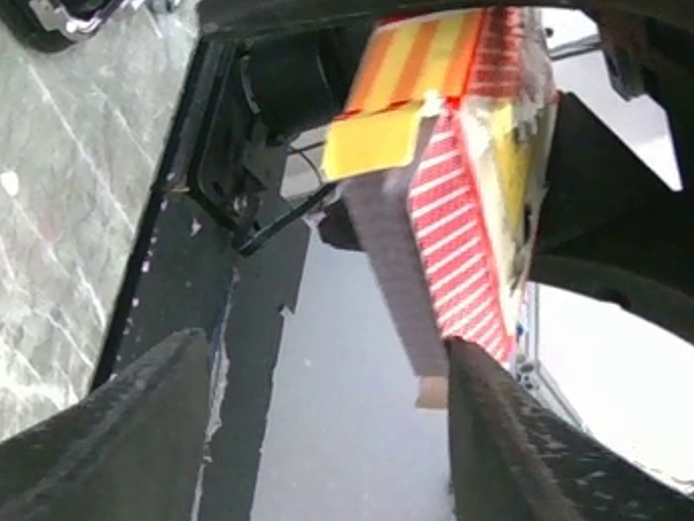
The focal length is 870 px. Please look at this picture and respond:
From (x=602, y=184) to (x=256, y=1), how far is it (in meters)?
0.090

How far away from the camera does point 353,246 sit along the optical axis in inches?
9.00

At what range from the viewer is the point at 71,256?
39.3cm

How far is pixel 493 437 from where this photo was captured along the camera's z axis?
0.342 feet

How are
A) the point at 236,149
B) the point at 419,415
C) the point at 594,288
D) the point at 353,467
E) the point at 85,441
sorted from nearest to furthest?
the point at 85,441 < the point at 594,288 < the point at 236,149 < the point at 353,467 < the point at 419,415

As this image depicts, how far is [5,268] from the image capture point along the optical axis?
0.362 m

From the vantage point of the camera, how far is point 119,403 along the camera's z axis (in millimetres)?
109

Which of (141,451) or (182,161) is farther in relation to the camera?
(182,161)

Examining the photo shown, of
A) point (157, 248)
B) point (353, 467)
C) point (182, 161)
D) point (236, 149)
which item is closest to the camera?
point (157, 248)

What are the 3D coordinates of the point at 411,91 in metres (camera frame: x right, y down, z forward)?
(0.010, -0.027, 0.138)

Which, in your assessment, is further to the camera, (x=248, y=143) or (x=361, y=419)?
(x=361, y=419)

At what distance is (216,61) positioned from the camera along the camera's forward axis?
1.692 feet

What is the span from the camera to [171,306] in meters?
0.445

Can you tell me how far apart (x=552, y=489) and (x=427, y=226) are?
5.7 centimetres

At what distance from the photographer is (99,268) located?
0.407 m

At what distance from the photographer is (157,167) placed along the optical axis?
1.502ft

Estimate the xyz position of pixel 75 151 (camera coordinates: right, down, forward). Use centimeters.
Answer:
(-12.7, -5.1, 40.9)

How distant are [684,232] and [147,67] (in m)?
0.346

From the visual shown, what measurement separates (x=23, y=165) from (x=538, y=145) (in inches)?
10.18

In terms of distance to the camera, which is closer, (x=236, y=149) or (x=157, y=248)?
(x=157, y=248)

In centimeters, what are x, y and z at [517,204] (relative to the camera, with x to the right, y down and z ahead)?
(3.5, -1.1, 17.6)

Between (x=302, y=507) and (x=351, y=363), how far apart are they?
0.376 feet

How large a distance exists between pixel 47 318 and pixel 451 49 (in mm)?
280
